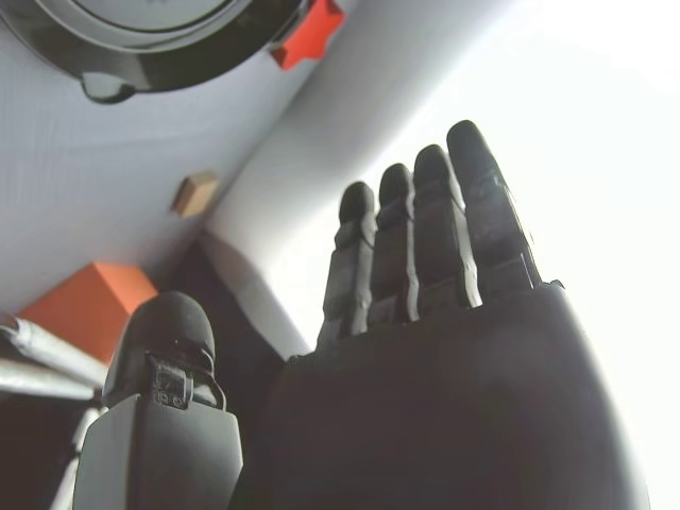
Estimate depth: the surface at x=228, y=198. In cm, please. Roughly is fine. around 45 cm
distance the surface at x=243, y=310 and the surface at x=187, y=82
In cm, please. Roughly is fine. around 44 cm
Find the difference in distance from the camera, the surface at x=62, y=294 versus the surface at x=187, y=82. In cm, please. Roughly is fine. around 15 cm
